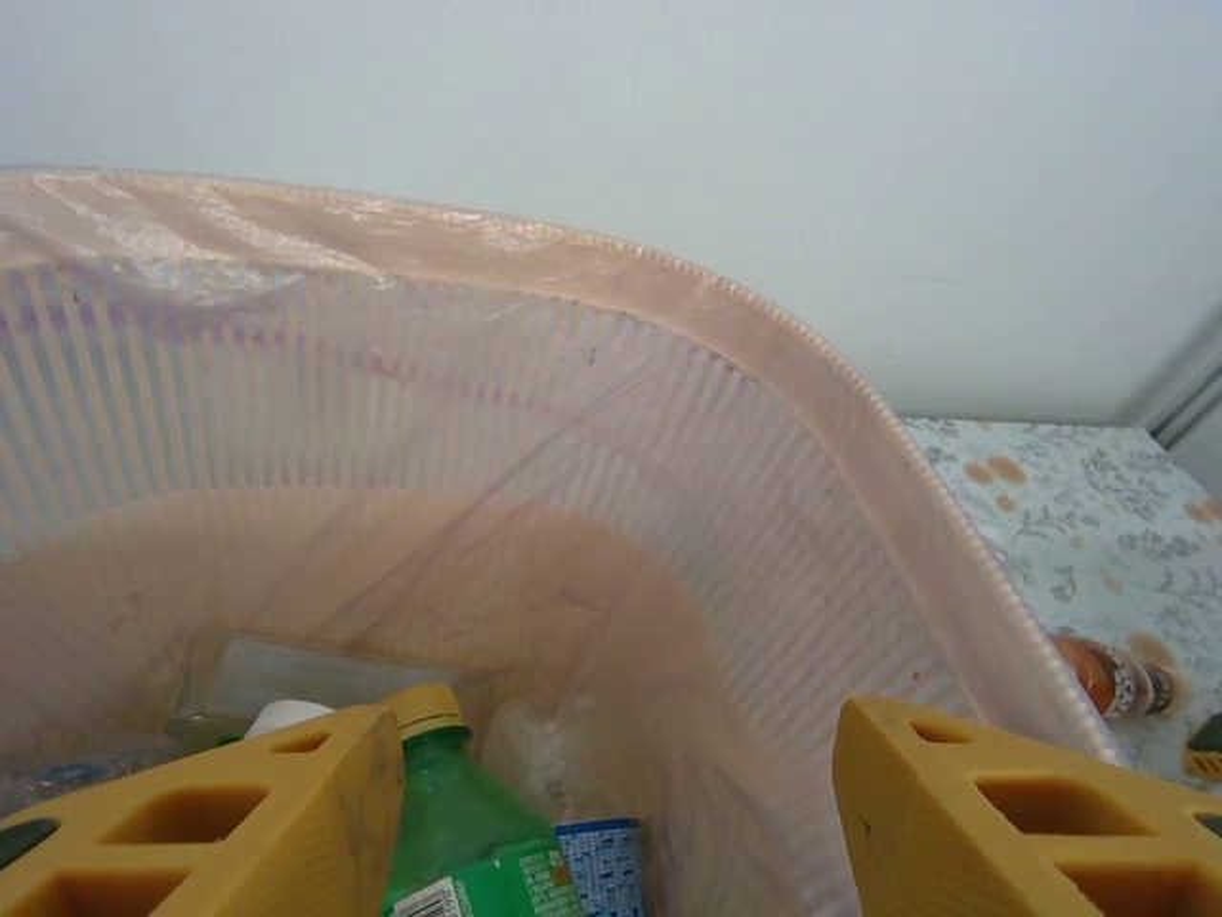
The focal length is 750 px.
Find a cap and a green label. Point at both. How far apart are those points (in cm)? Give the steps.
Cap: pixel (426, 707), depth ≈ 23.9 cm
Green label: pixel (524, 879), depth ≈ 19.9 cm
Difference across the image ≈ 4.8 cm
Depth difference = 23.9 - 19.9 = 4.0 cm
Total distance = sqrt(difference across the image^2 + depth difference^2) = sqrt(4.8^2 + 4.0^2) = 6.2 cm
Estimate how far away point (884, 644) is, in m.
0.191
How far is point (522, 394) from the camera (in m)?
0.246
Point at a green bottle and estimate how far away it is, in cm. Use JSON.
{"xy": [478, 854], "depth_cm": 20.1}
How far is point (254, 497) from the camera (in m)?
0.241
